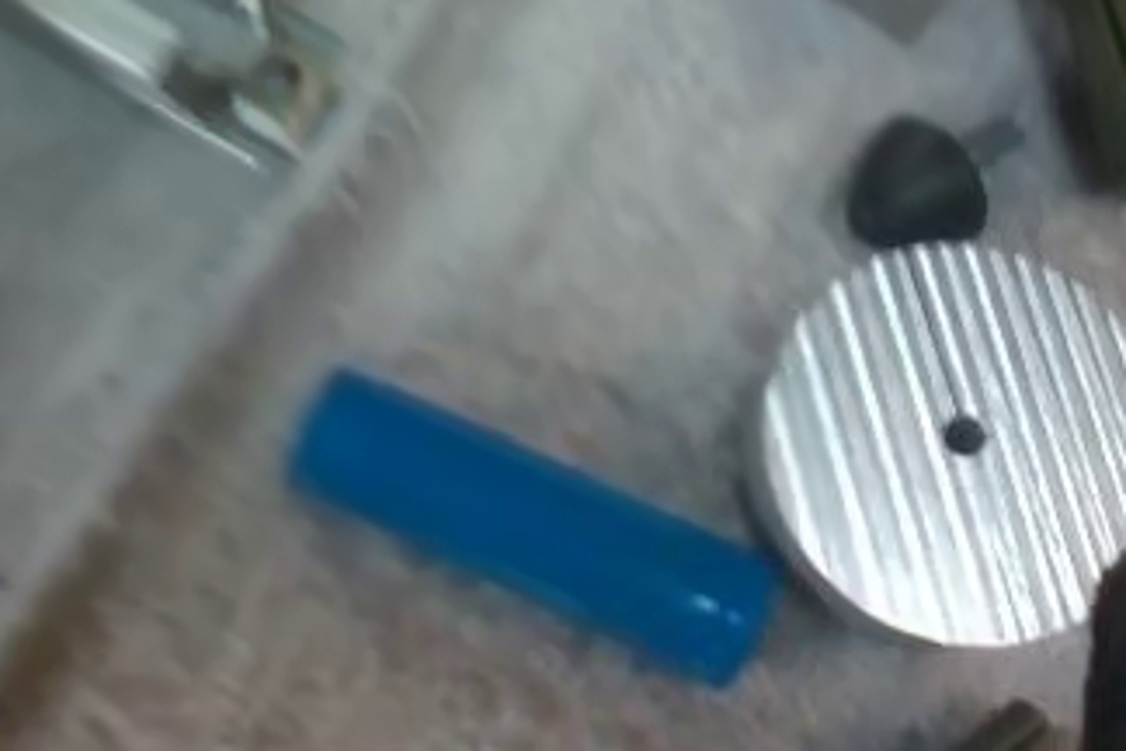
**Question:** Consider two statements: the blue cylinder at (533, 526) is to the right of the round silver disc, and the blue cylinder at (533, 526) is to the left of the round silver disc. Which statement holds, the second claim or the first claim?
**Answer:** the second claim

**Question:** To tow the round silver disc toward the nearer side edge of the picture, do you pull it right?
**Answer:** yes

